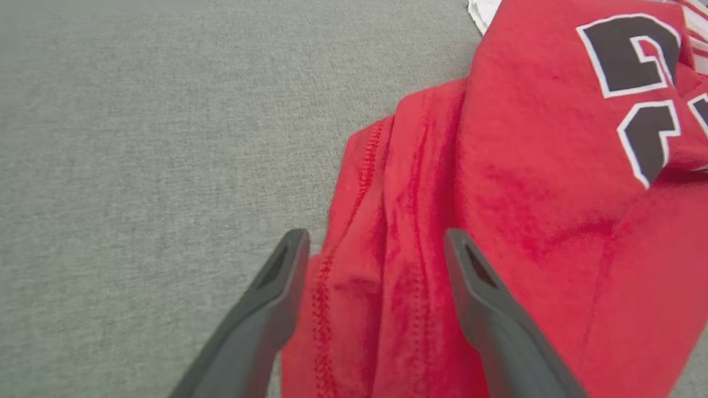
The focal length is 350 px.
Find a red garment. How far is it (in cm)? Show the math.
Pixel: (516, 155)
Opposite edges: (364, 129), (686, 359)
Span in pixels = sqrt((686 - 364)**2 + (359 - 129)**2) = 396 px
Physical span ~ 16.6 cm
Distance = focal length * physical span / span in pixels = 350 * 16.6 / 396 = 14.7 cm
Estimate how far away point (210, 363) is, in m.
0.06
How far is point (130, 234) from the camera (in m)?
0.13
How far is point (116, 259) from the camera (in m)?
0.12
